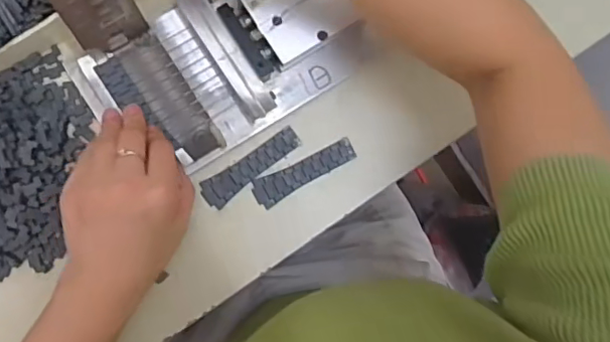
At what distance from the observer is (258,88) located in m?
0.417

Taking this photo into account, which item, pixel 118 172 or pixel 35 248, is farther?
pixel 35 248

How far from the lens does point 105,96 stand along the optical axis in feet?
1.335

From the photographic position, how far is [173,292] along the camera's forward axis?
1.390 ft

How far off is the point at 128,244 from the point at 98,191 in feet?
0.132

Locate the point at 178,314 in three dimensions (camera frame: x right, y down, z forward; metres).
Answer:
(-0.095, 0.107, 0.422)

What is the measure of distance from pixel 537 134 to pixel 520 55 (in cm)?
4.7

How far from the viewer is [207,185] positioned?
43.3 centimetres

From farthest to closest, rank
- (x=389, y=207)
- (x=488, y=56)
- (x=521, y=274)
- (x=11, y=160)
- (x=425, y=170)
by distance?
(x=425, y=170) → (x=389, y=207) → (x=11, y=160) → (x=488, y=56) → (x=521, y=274)

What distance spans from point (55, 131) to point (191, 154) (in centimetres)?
10.1

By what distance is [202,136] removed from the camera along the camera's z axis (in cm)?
41.7

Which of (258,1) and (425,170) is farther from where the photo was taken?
(425,170)

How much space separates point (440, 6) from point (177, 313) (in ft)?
0.930

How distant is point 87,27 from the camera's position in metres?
0.390

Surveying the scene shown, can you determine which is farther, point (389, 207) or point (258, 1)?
point (389, 207)

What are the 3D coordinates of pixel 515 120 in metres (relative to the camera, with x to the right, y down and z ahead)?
(0.128, -0.031, 0.342)

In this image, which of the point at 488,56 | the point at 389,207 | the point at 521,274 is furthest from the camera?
the point at 389,207

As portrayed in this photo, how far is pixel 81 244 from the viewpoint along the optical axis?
0.351 m

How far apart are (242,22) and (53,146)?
0.541ft

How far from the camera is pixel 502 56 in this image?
13.04 inches

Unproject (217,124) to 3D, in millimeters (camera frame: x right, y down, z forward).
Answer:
(-66, -36, 428)

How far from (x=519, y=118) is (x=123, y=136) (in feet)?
0.826

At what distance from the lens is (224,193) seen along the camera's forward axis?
431 millimetres
